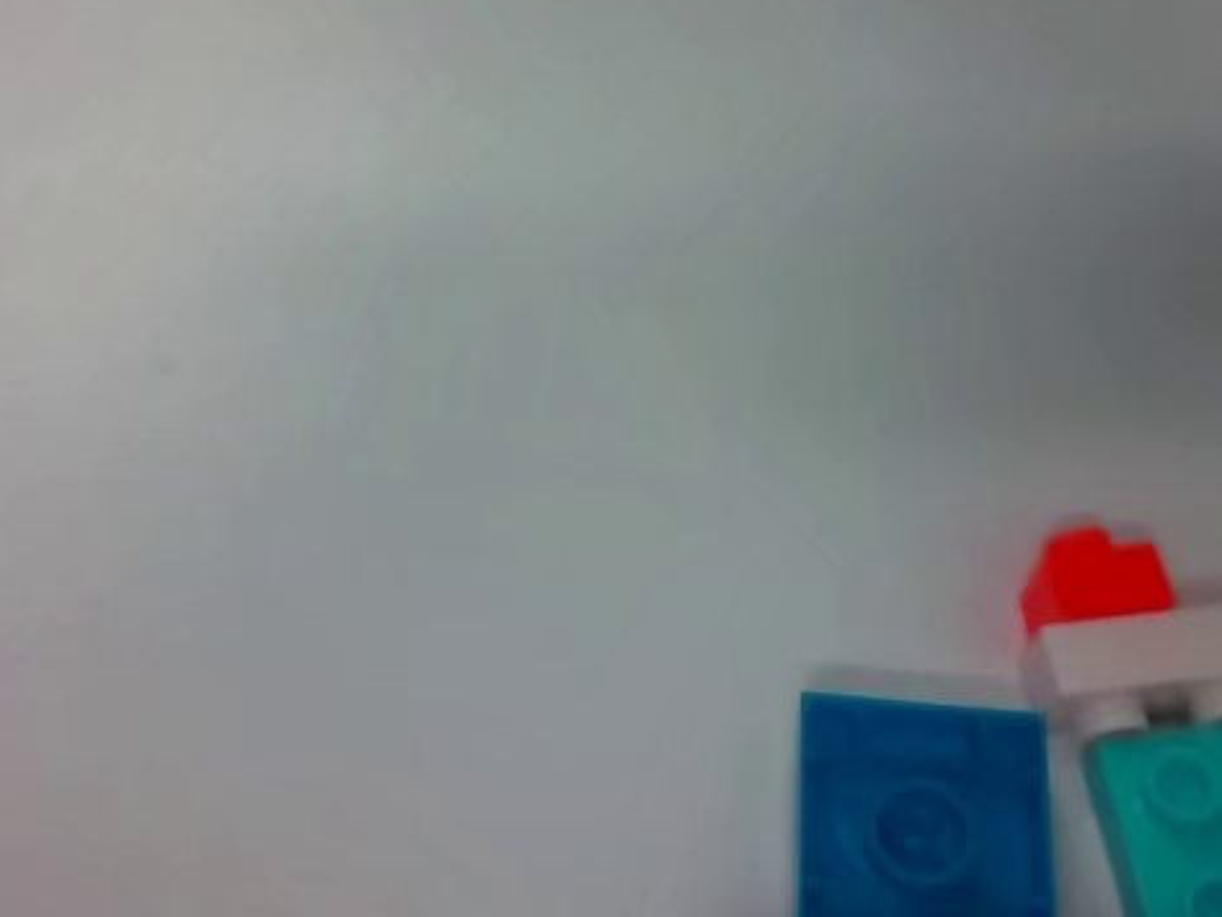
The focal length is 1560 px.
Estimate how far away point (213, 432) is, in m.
0.242
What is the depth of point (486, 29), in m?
0.279
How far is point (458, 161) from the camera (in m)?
0.265
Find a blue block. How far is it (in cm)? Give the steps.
Pixel: (926, 869)
Endpoints: (798, 834), (1049, 839)
Size in pixels = √((1049 - 798)² + (839 - 834)²) = 251 px
Real size ≈ 3.1 cm
Depth = focal length · real size / size in pixels = 1560 · 3.1 / 251 = 19.3 cm
